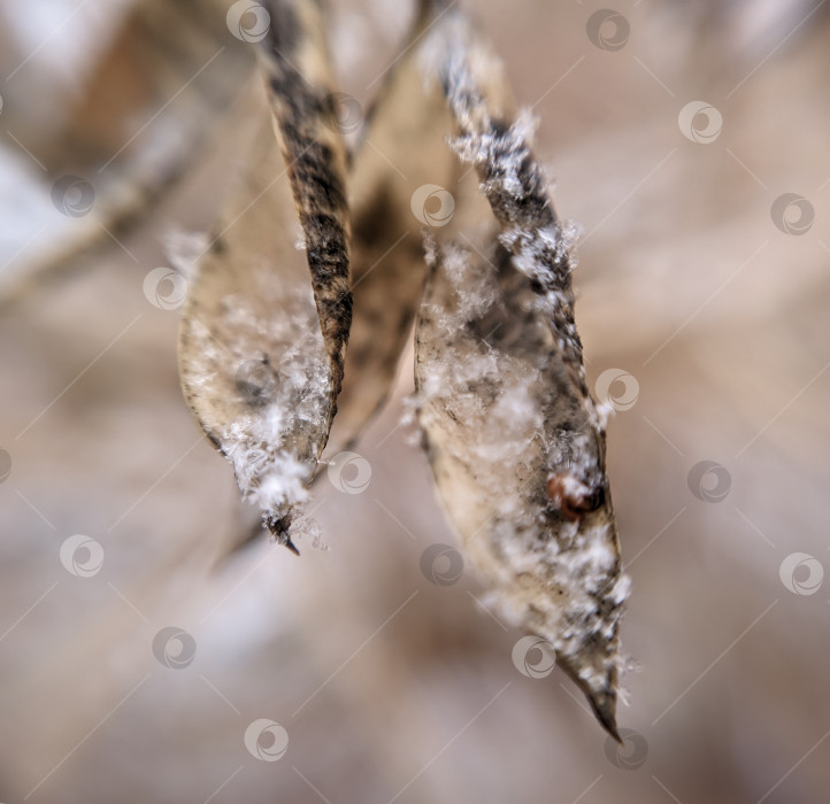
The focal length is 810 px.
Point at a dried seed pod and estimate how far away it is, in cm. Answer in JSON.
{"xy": [519, 399], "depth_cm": 4.1}
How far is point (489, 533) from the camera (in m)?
0.04
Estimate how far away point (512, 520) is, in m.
0.04
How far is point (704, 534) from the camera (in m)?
0.05
